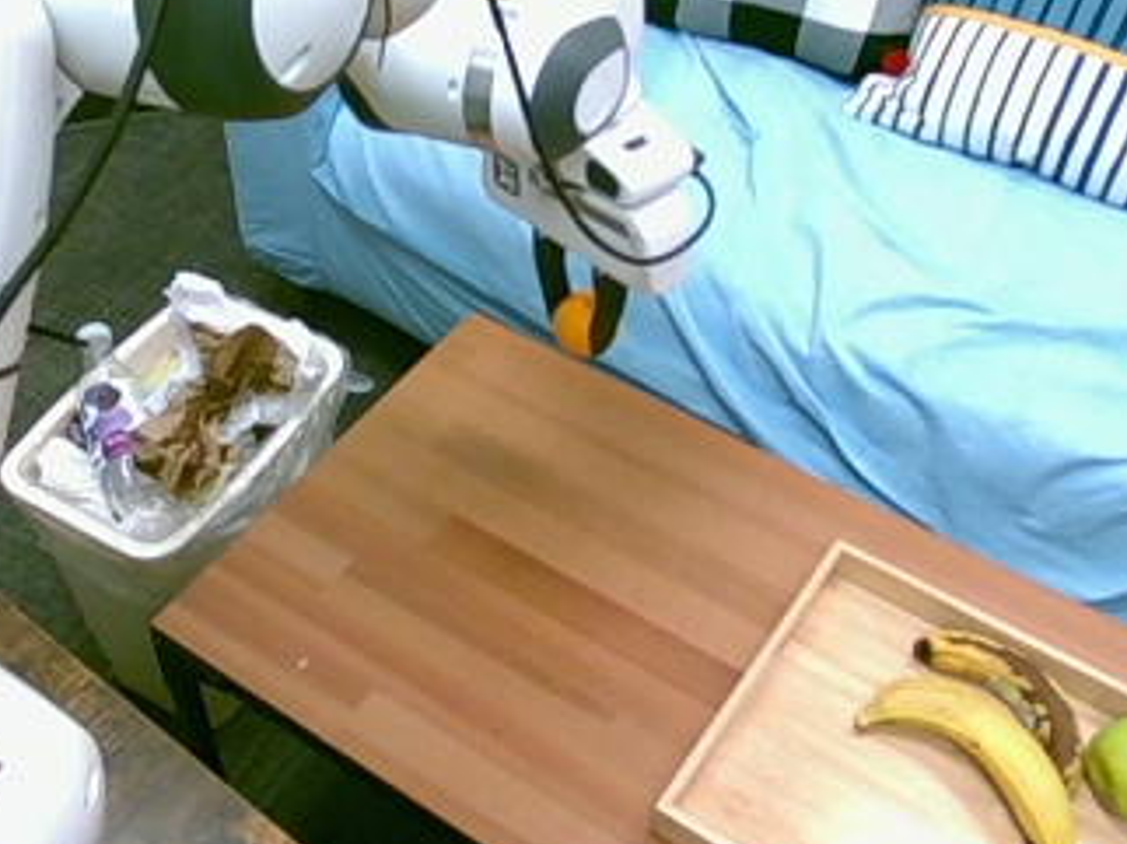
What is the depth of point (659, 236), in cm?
98.9
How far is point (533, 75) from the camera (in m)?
0.863
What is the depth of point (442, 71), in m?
0.886
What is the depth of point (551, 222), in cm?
108.3
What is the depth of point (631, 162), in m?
0.972
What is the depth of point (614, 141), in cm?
98.1
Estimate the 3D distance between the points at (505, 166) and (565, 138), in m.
0.222
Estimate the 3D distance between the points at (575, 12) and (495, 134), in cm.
9.0
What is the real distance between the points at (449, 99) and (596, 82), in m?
0.093
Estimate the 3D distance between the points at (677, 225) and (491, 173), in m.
0.188
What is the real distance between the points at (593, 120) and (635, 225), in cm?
11.4
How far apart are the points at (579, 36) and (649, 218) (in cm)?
15.7
